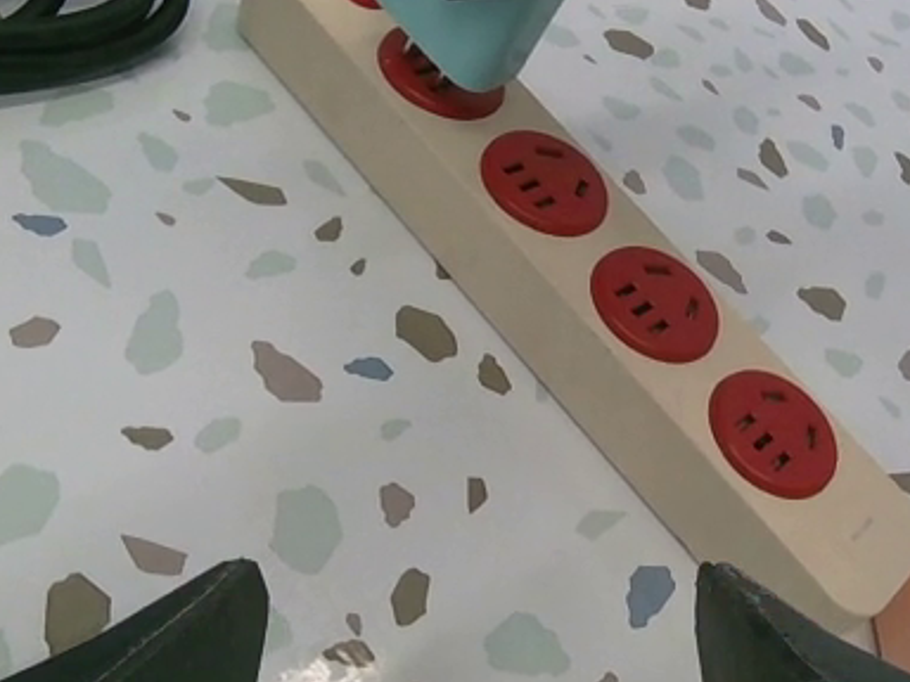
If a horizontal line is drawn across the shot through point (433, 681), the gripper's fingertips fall above it.
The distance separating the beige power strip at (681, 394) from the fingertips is 0.10 m.
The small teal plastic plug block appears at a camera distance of 0.22 m.
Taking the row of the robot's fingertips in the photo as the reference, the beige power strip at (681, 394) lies above it.
